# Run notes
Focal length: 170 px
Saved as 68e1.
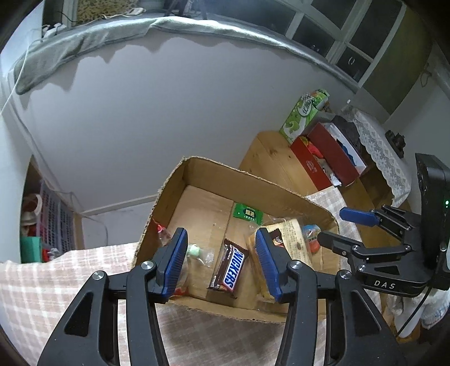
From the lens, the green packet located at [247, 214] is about 26.0 centimetres away.
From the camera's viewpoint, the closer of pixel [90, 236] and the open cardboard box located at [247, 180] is the open cardboard box located at [247, 180].
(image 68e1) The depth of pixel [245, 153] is 91.1 centimetres.
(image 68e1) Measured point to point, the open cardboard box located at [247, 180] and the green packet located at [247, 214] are 5.7 centimetres apart.
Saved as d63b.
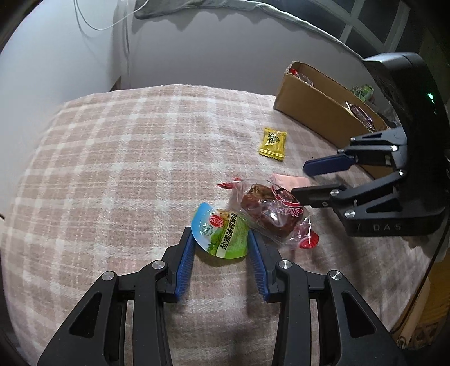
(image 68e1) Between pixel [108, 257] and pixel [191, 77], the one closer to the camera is pixel [108, 257].
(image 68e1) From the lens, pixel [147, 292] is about 6.0 centimetres away.
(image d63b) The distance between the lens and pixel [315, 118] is 21.0 centimetres.
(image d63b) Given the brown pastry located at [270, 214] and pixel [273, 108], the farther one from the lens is pixel [273, 108].
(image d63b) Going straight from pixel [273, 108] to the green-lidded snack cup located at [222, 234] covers 21.3 centimetres.
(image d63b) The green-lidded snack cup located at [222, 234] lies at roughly 11.2 centimetres from the camera.
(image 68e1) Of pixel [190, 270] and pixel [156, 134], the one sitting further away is pixel [156, 134].
